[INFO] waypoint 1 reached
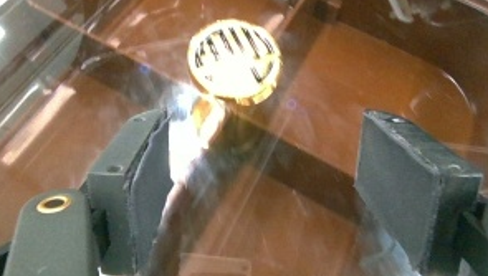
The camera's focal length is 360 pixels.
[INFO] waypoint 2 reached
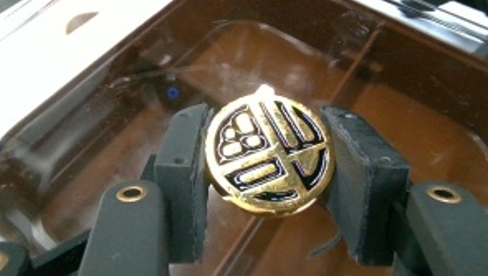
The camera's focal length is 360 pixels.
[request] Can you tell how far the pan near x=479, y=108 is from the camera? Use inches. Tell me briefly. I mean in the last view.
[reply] Somewhere near 10.5 inches.
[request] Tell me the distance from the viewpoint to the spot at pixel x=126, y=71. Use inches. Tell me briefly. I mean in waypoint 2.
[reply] About 9.8 inches.
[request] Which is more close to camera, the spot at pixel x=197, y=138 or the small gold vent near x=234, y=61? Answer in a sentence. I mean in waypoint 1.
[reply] It looks like the small gold vent near x=234, y=61 is nearer.
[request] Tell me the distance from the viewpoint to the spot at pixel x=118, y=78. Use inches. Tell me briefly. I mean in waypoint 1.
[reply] Looks like 7.8 inches.
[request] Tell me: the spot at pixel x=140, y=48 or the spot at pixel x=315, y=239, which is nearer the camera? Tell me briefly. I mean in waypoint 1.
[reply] Should be the spot at pixel x=315, y=239.
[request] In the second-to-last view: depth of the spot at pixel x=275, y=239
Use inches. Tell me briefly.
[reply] Depth: 7.4 inches.
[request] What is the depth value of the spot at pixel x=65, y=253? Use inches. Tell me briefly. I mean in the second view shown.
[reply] About 2.6 inches.
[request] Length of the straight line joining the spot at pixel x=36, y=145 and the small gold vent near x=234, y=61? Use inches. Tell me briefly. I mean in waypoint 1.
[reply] Around 5.3 inches, point to point.
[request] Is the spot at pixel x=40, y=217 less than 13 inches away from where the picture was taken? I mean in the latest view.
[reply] yep
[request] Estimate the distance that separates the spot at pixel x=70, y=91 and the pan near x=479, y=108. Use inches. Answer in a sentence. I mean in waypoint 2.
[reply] They're about 11.2 inches apart.
